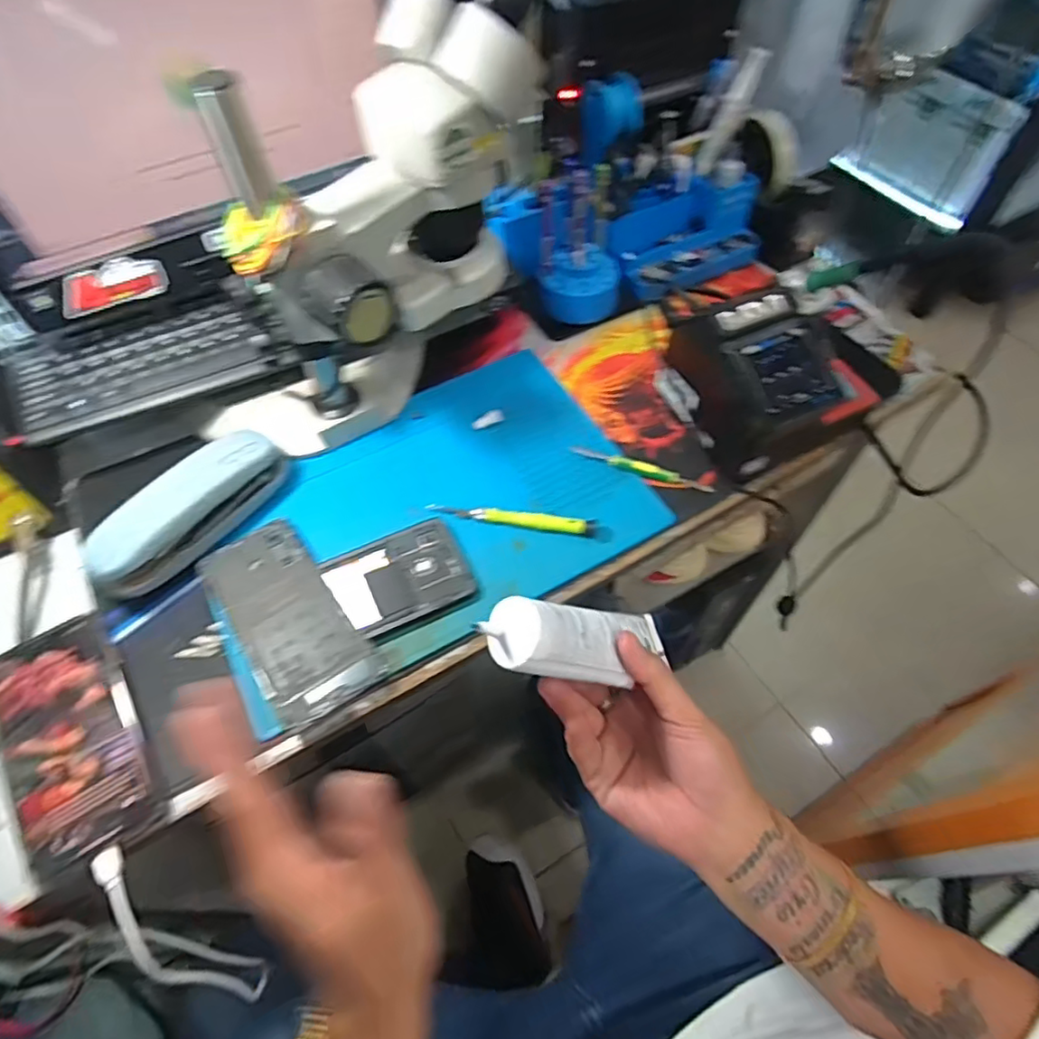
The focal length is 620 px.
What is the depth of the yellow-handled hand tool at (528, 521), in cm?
49.2
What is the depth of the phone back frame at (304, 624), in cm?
44.6
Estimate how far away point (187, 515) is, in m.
0.455
